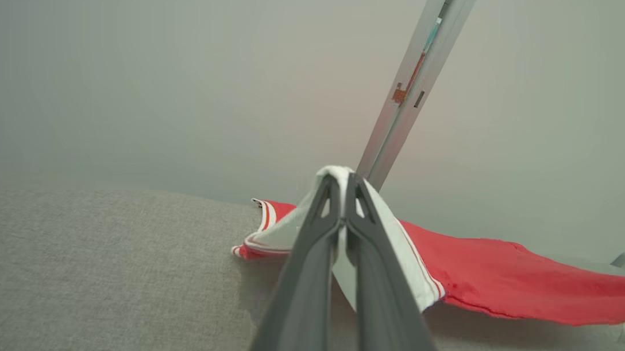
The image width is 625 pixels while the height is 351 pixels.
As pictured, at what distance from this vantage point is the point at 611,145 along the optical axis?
61.1cm

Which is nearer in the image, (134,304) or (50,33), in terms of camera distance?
(134,304)

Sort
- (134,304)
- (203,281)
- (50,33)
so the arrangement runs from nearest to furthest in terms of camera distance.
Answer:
(134,304)
(203,281)
(50,33)

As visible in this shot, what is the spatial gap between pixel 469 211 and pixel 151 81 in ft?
2.472

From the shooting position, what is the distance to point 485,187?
65.2 centimetres

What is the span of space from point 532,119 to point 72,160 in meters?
0.957

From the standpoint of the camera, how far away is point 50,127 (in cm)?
53.4

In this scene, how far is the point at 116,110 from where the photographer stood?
522 mm

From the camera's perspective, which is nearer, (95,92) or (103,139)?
(95,92)

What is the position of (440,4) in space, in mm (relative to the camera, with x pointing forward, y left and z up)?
(448, -218, 293)

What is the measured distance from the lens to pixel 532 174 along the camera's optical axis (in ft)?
2.101

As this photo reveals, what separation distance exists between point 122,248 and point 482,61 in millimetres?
611

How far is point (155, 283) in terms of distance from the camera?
0.682ft

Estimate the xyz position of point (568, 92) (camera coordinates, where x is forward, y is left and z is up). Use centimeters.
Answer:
(53.6, -54.5, 17.8)

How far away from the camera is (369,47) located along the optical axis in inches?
18.93

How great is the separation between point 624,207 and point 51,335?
3.960 feet

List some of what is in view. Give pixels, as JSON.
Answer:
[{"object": "white sleeve", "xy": [396, 245]}]

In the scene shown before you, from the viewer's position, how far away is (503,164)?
0.621 meters
